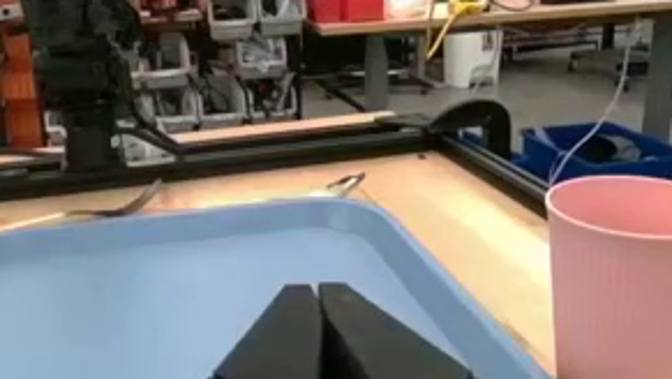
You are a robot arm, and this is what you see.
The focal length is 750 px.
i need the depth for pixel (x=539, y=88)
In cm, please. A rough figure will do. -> about 432 cm
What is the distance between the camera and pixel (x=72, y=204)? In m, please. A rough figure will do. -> about 0.68 m
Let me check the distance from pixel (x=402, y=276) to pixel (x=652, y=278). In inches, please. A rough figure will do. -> about 8 in
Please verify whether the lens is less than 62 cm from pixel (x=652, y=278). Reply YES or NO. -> YES
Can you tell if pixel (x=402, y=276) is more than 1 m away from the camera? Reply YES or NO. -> NO
